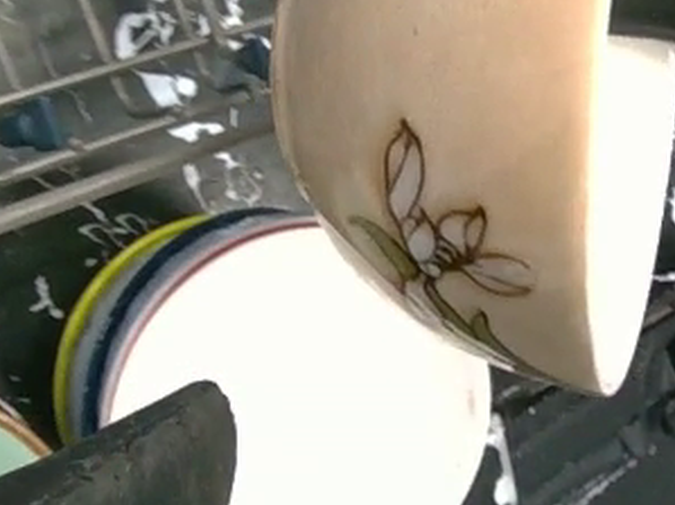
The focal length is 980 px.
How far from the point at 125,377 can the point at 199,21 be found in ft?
0.541

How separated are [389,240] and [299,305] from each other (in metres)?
0.129

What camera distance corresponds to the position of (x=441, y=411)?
0.311 m

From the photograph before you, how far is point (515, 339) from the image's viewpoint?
155 millimetres

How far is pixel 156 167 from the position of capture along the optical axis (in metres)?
0.380

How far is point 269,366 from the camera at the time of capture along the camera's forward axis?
0.287m

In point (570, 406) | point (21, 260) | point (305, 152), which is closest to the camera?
point (305, 152)

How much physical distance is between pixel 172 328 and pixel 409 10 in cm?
14.9

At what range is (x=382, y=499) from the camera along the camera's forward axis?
12.05 inches

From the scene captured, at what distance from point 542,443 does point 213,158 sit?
223mm

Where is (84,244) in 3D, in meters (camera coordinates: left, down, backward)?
(0.087, -0.002, -0.374)

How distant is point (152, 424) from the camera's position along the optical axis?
0.410 feet

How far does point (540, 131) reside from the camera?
0.136 metres

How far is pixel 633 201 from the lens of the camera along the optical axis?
0.742ft

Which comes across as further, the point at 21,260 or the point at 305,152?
the point at 21,260

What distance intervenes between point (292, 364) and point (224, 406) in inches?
5.53

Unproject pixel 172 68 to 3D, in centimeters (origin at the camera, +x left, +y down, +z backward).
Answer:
(5.8, -6.8, -38.3)

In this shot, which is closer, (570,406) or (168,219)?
(168,219)

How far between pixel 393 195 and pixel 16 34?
0.786ft

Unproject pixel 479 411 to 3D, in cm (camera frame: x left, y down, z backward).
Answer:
(-4.7, 5.2, -31.7)

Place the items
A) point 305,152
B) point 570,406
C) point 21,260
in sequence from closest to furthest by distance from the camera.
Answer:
point 305,152 < point 21,260 < point 570,406

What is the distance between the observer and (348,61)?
0.519ft
